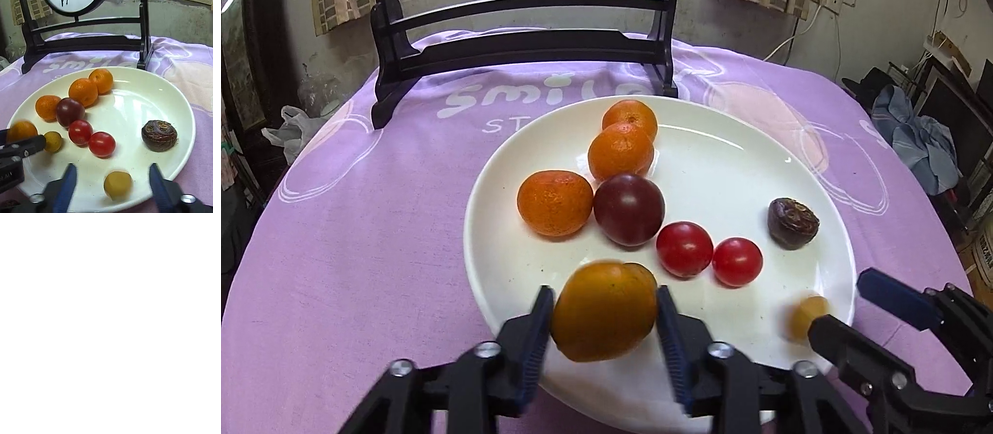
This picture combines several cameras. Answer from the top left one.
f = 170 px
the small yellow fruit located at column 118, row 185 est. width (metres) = 0.025
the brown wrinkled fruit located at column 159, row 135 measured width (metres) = 0.041
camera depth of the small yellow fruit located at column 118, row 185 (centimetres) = 13.6
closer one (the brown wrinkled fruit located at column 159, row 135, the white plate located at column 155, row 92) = brown wrinkled fruit
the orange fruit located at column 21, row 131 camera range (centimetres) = 16.4
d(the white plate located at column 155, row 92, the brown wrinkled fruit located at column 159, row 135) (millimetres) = 98
